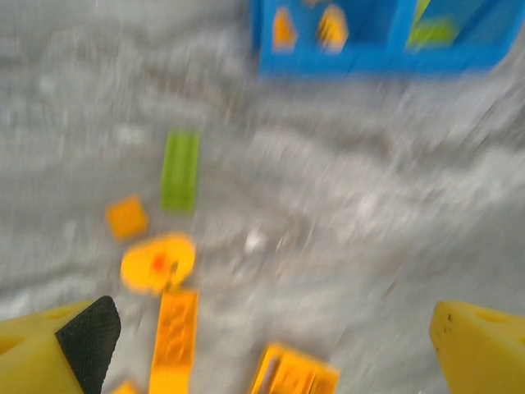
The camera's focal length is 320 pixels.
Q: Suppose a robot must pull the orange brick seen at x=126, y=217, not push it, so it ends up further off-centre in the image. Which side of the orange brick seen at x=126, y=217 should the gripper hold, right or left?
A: left
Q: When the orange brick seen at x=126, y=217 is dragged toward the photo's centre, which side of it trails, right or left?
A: left
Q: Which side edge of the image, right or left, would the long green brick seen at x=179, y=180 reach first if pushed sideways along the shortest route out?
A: left
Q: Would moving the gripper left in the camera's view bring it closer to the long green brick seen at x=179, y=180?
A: yes
